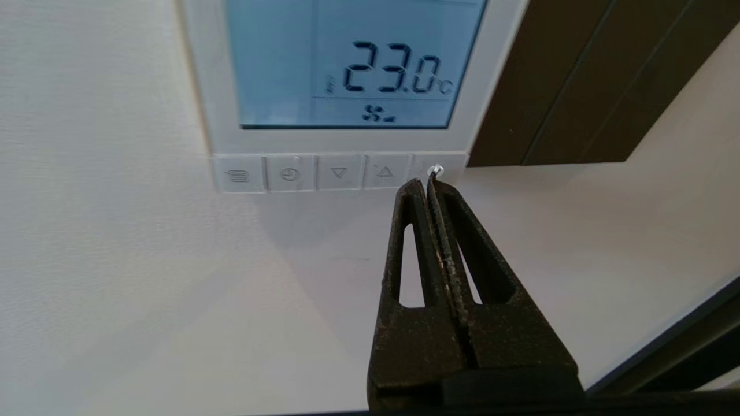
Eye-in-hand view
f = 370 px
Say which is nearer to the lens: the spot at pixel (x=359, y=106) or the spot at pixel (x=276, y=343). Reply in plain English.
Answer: Looking at the spot at pixel (x=359, y=106) and the spot at pixel (x=276, y=343), the camera sits closer to the spot at pixel (x=359, y=106).
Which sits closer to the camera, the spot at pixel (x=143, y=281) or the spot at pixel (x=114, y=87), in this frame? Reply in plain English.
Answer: Of the spot at pixel (x=143, y=281) and the spot at pixel (x=114, y=87), the shallower in depth is the spot at pixel (x=114, y=87).
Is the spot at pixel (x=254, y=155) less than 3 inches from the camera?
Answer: no
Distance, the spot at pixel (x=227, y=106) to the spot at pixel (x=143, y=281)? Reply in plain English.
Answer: The distance separating the spot at pixel (x=227, y=106) and the spot at pixel (x=143, y=281) is roughly 4.3 inches.
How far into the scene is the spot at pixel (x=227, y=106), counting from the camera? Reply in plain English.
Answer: The depth of the spot at pixel (x=227, y=106) is 4.0 inches.
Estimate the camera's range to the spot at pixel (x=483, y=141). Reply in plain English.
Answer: Measured from the camera, the spot at pixel (x=483, y=141) is 5.3 inches away.
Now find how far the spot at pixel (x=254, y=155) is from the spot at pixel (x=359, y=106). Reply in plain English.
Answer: Straight-line distance, the spot at pixel (x=359, y=106) to the spot at pixel (x=254, y=155): 1.4 inches.
